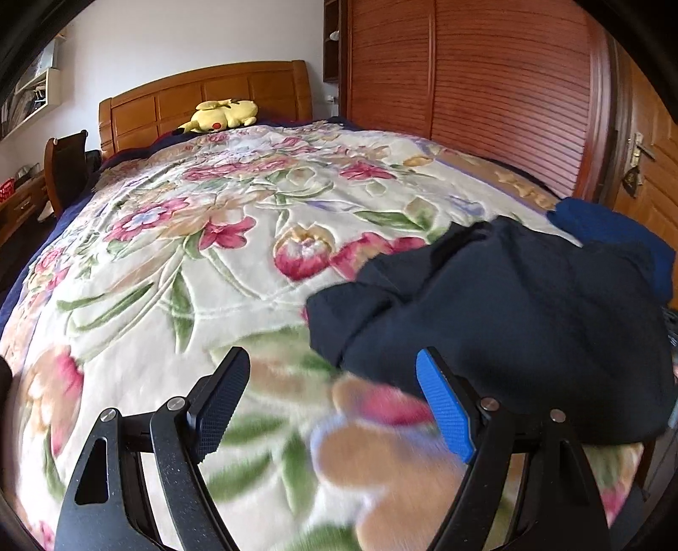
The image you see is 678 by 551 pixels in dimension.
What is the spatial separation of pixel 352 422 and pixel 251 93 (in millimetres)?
1787

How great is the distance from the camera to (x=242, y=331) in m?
0.226

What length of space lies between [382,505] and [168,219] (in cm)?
52.9

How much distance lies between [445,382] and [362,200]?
41.5 cm

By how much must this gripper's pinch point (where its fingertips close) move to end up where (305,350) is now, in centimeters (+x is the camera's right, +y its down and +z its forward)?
(-2.1, 1.9, 8.1)

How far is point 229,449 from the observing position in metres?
0.143

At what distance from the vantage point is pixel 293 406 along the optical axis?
6.76 inches

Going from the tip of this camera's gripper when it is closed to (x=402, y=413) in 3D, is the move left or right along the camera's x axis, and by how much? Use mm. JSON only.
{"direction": "right", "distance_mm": 50}

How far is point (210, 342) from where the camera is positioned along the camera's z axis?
0.215 m

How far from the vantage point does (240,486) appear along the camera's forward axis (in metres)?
0.123

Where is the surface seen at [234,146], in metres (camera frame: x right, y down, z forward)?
(-0.454, -0.651, 1.048)

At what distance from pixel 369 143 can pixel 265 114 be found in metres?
0.962

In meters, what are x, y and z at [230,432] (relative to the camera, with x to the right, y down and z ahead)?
(-0.071, 0.103, 0.153)

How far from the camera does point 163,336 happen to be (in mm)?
215

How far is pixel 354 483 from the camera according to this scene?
0.126m

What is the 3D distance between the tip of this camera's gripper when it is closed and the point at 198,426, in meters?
0.079

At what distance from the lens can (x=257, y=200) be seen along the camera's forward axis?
46.1 centimetres

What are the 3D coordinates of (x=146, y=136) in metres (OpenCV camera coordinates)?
(-1.105, -0.887, 1.078)

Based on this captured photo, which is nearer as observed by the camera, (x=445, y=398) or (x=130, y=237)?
(x=445, y=398)

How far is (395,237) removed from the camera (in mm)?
353

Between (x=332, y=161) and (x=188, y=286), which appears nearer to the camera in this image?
(x=188, y=286)

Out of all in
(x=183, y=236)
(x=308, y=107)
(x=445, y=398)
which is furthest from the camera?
(x=308, y=107)

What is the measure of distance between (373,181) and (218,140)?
99.3 centimetres

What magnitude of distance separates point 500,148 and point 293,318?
0.891m

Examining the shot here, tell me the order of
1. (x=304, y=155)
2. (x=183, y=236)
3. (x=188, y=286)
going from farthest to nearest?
1. (x=304, y=155)
2. (x=183, y=236)
3. (x=188, y=286)

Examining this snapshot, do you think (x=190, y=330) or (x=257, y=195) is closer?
(x=190, y=330)

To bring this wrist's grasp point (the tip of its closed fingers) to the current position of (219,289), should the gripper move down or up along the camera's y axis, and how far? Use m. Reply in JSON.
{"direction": "up", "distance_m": 0.030}
